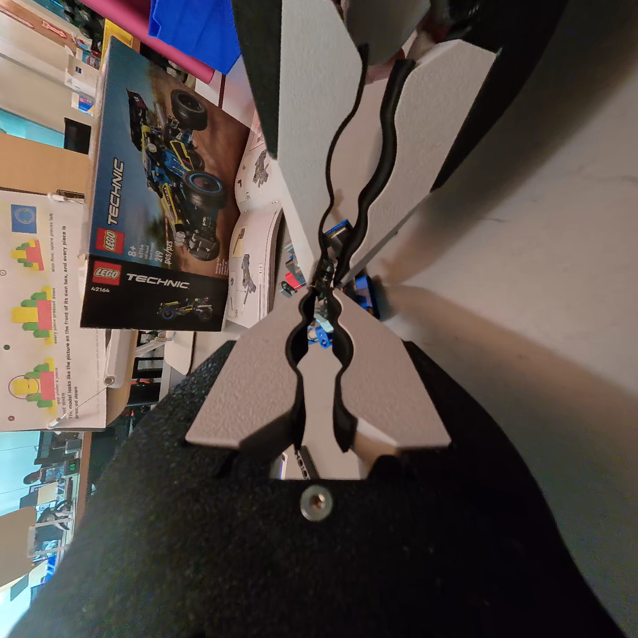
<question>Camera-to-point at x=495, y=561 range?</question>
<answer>4.3 centimeters.</answer>
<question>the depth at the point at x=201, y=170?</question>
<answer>29.7 centimeters.</answer>
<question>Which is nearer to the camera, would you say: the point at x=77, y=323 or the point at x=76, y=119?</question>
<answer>The point at x=77, y=323.</answer>
